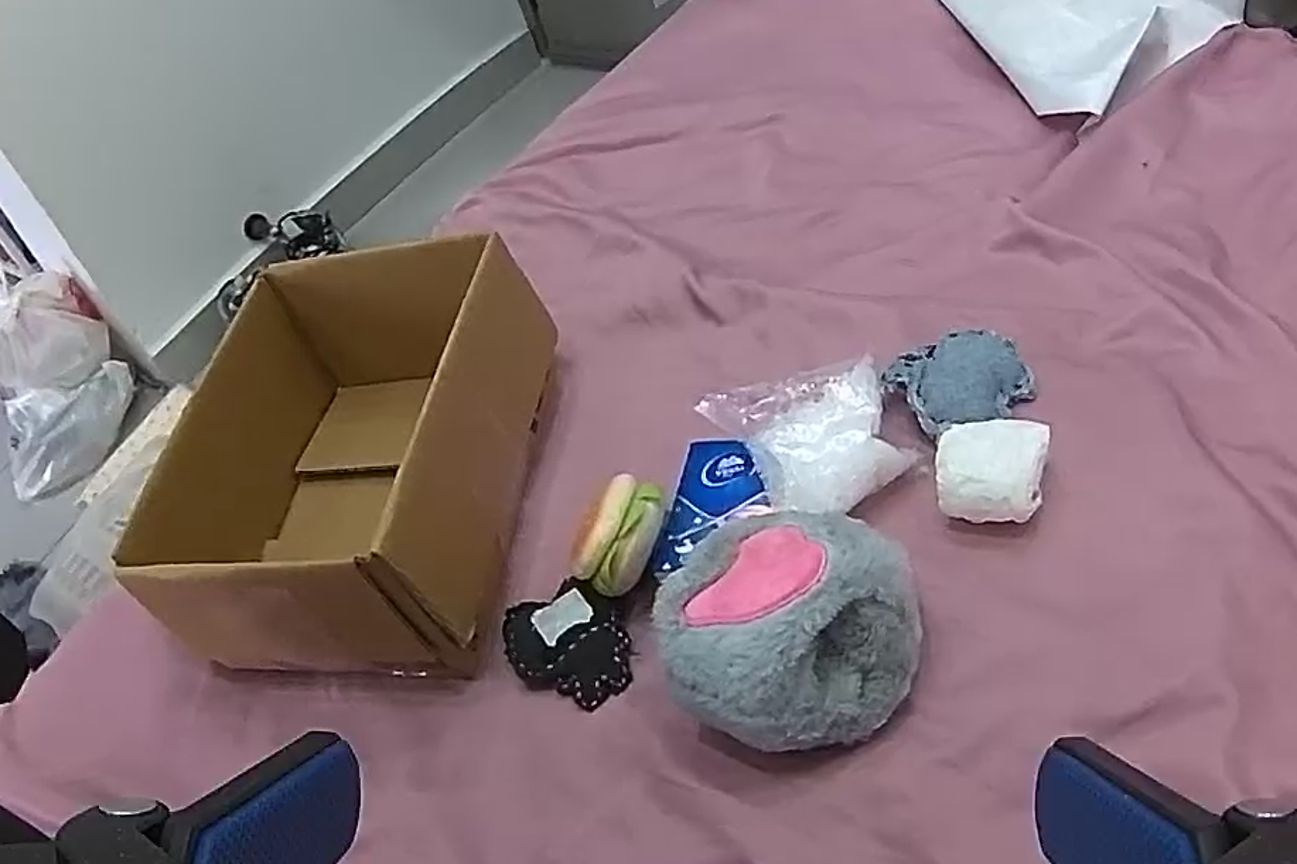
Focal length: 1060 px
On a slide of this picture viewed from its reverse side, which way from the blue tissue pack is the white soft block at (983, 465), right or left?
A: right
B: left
B
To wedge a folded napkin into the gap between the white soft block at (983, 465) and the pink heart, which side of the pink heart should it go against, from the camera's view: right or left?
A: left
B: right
B
